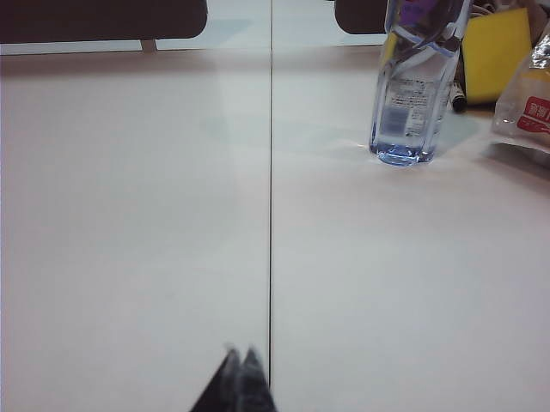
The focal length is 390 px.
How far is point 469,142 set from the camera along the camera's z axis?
1.332ft

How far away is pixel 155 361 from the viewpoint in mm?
219

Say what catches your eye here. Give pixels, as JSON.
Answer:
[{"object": "water bottle", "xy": [415, 82]}]

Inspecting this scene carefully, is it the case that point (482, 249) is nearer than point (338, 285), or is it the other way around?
point (338, 285)

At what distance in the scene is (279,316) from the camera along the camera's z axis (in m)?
0.24

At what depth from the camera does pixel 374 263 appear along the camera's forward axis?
0.903ft

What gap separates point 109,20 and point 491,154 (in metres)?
0.56

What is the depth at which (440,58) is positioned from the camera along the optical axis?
313mm

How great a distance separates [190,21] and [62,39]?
0.21 metres

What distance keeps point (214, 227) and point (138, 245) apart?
5.7cm

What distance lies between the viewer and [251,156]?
0.39m

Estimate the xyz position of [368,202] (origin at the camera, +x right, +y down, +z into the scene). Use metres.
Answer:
(0.074, -0.002, 0.329)

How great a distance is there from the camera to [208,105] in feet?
1.61

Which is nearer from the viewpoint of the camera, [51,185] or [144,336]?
[144,336]

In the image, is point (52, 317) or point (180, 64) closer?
point (52, 317)

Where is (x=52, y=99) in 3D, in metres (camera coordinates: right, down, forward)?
(-0.295, -0.136, 0.510)

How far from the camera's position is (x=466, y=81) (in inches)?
18.36

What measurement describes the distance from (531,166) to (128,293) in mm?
366
